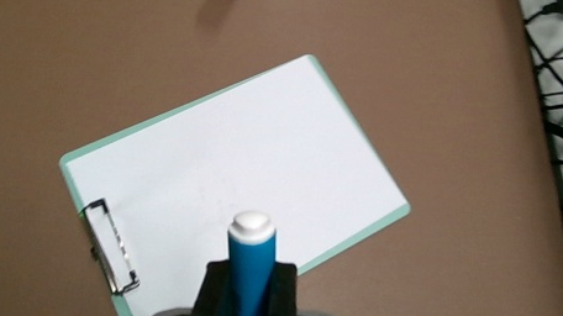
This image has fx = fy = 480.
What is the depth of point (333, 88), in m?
0.569
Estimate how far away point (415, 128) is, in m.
0.559
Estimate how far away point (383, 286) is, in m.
0.478
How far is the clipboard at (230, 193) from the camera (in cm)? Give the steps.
Real size: about 30.7 cm
Edge pixels: (92, 250), (365, 138)
Size in pixels = sqrt((365 - 92)^2 + (250 - 138)^2) = 295 px
Distance from the camera = focal length * real size / size in pixels = 480 * 30.7 / 295 = 50.0 cm
